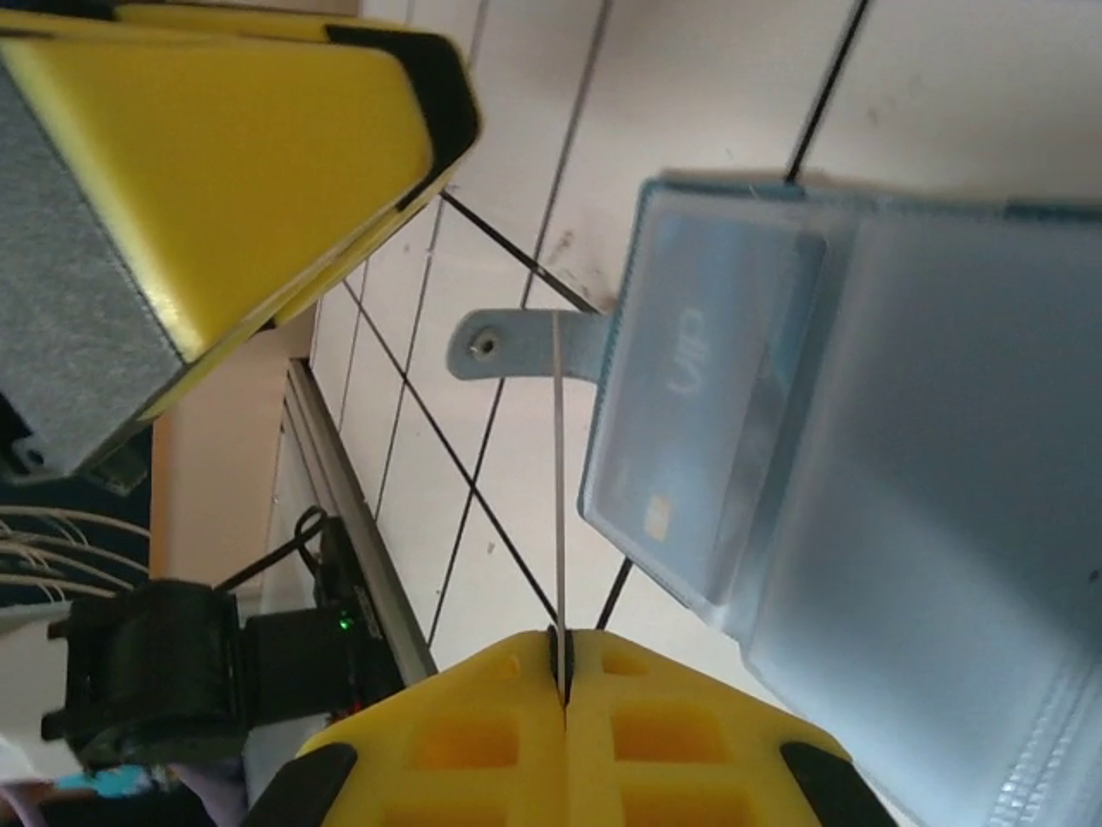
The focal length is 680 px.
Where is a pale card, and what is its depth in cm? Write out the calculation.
Pixel: (703, 410)
Opposite edges: (645, 568), (743, 184)
Size in the image = sqrt((743 - 645)**2 + (568 - 184)**2) = 396 px
Real size ~ 10.1 cm
Distance from the camera = focal length * real size / size in the image = 680 * 10.1 / 396 = 17.3 cm
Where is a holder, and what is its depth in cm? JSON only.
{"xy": [930, 466], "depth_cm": 11.4}
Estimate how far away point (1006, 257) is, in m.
0.106
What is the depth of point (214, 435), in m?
0.635
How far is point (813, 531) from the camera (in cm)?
13.4
